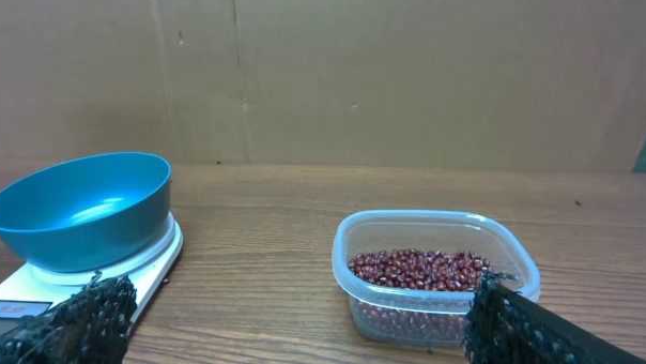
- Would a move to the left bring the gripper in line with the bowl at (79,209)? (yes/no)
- yes
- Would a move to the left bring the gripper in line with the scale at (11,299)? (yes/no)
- yes
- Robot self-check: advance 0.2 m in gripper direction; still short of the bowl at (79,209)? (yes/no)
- yes
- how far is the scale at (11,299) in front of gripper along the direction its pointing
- approx. 17.0 cm
